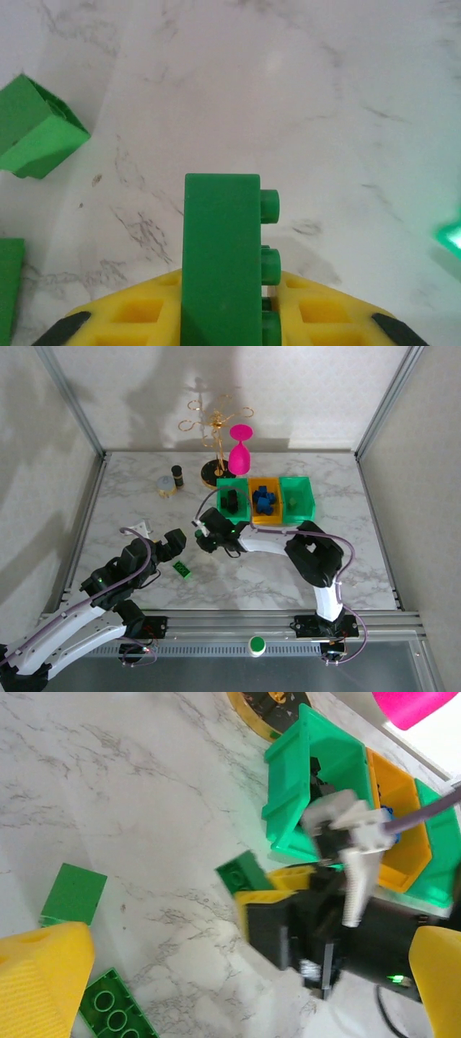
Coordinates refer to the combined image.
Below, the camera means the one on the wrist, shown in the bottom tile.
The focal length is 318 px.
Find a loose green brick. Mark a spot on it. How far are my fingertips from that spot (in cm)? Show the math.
Where the fingertips would meet: pixel (252, 941), depth ≈ 9.5 cm
Loose green brick: pixel (74, 895), depth ≈ 21.8 cm
Forward = object depth - fingertip depth = 21.8 - 9.5 = 12.3 cm
Right of the fingertips ≈ -12.2 cm
Down from the fingertips ≈ 0.7 cm
Straight-line distance = √(forward² + right² + down²) = √(12.3² + (-12.2)² + 0.7²) = 17.3 cm
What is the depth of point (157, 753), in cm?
33.7
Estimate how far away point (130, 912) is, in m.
0.266
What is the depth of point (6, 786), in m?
0.246
